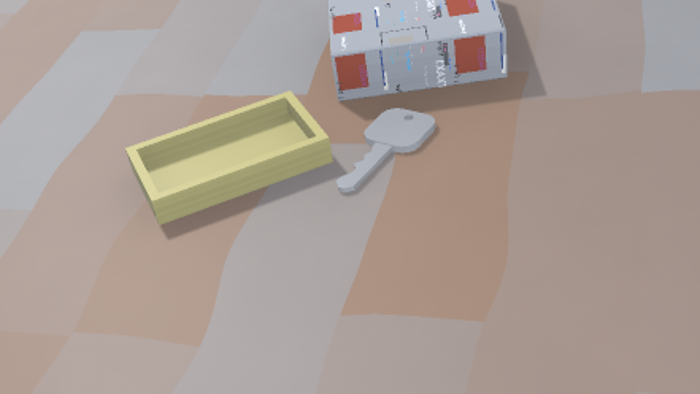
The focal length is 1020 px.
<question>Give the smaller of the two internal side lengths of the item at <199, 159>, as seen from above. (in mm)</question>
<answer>36 mm</answer>
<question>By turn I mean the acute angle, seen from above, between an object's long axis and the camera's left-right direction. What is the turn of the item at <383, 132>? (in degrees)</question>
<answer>57°</answer>
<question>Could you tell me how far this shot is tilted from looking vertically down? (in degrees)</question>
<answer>54°</answer>
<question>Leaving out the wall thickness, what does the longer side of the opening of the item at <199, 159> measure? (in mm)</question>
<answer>67 mm</answer>
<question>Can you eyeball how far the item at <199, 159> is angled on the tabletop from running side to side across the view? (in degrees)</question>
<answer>24°</answer>
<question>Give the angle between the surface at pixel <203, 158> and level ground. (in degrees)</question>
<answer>0°</answer>
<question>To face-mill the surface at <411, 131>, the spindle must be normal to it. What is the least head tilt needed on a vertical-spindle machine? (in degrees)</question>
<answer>1°</answer>
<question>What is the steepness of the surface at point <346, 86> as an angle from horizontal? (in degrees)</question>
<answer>90°</answer>
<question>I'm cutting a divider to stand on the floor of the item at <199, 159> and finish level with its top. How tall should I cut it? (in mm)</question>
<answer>8 mm</answer>
